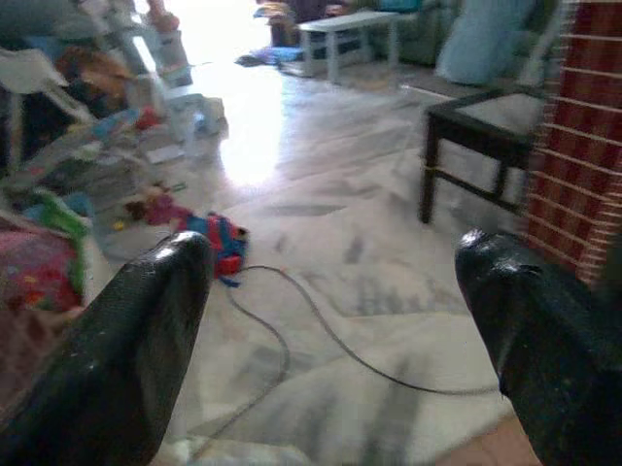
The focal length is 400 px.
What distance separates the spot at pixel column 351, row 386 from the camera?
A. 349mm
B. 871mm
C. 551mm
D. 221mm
B
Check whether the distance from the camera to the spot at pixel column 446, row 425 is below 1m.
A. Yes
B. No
A
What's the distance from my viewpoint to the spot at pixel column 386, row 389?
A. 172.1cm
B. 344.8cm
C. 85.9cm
C
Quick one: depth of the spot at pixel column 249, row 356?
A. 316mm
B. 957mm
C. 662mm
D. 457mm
B
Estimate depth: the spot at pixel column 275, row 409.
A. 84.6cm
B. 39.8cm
A
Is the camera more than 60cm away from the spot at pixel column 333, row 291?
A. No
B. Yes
B
